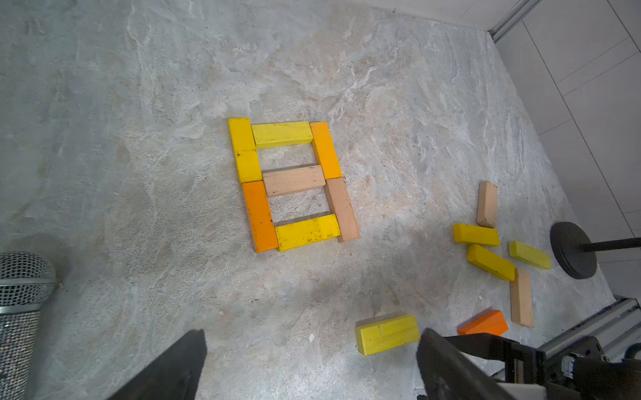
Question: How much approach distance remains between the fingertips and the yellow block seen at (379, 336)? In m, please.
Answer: 0.126 m

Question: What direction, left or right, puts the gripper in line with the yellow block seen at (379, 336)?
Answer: Right

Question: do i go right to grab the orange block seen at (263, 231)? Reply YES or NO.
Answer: NO

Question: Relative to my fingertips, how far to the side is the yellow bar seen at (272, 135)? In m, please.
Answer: Left by 0.055 m

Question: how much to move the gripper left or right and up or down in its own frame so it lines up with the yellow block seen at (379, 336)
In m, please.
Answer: Right by 0.088 m, down by 0.180 m

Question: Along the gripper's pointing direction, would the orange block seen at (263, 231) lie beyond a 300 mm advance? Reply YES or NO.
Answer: NO

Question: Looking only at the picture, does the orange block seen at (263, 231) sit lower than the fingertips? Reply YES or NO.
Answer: NO

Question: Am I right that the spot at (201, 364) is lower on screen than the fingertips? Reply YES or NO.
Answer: YES

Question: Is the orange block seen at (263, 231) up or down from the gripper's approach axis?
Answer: Down

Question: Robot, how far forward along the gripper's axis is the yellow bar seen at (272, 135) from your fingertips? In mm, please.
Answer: 269 mm

